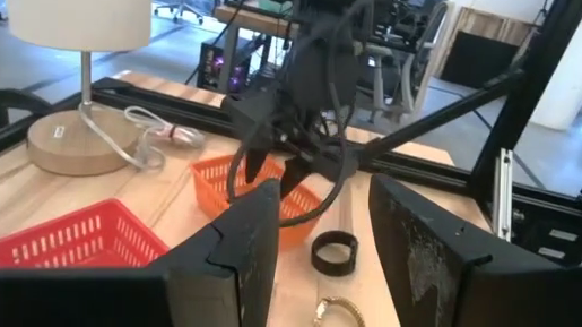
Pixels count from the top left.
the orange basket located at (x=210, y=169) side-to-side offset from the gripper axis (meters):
0.123 to the left
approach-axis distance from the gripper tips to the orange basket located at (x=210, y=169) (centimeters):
33.8
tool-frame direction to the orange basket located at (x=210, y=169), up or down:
down
